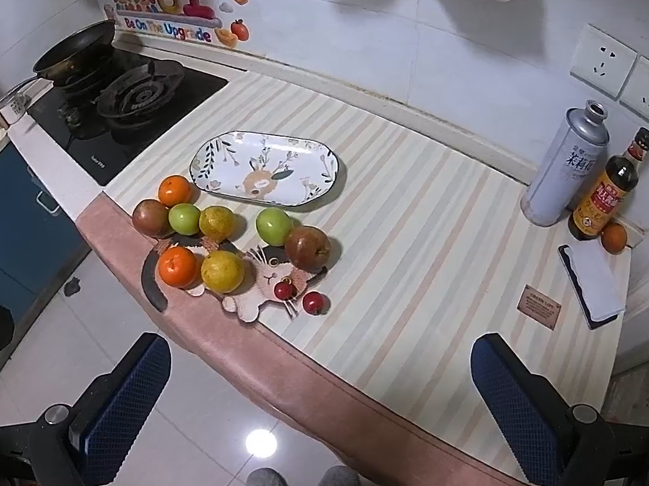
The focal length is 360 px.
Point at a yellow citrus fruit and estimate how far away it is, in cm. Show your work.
Location: (223, 269)
Opposite edges: (213, 290), (231, 253)
Apparent size = √((231 - 213)² + (290 - 253)²) = 41 px
Real size ≈ 5.9 cm
Distance from the camera = focal length · real size / apparent size = 360 · 5.9 / 41 = 51.8 cm
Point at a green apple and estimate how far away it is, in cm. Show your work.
Location: (271, 224)
Opposite edges: (264, 240), (281, 209)
Apparent size = √((281 - 264)² + (240 - 209)²) = 35 px
Real size ≈ 5.3 cm
Distance from the camera = focal length · real size / apparent size = 360 · 5.3 / 35 = 54.5 cm
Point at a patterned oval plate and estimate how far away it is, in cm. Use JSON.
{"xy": [249, 166], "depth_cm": 66.2}
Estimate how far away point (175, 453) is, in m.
1.039
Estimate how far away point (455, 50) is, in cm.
52.1
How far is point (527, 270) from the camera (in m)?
0.523
